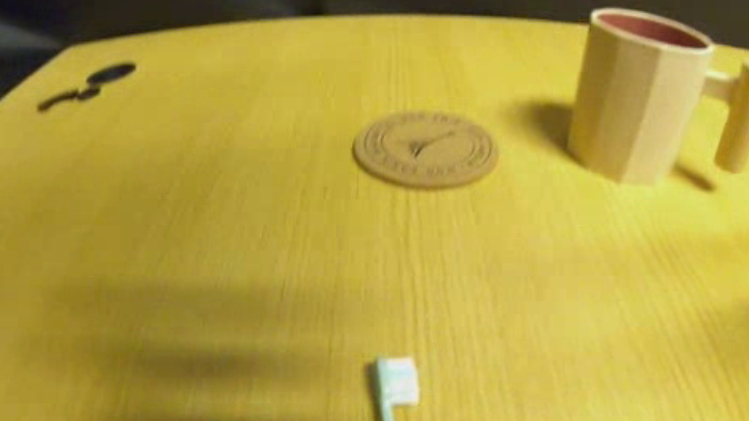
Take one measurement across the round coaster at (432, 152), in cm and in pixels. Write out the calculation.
Real span ≈ 9.0 cm
Edges: (354, 149), (496, 149)
Apparent span = 496 − 354 = 142 px
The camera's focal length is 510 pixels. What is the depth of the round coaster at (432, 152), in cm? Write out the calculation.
Depth = focal length × real span / apparent span = 510 × 9.0 / 142 = 32.3 cm
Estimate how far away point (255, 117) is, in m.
0.358
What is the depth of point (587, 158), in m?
0.295
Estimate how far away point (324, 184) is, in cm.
29.3
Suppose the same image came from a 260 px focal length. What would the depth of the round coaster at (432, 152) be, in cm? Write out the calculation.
Depth = focal length × real span / apparent span = 260 × 9.0 / 142 = 16.5 cm
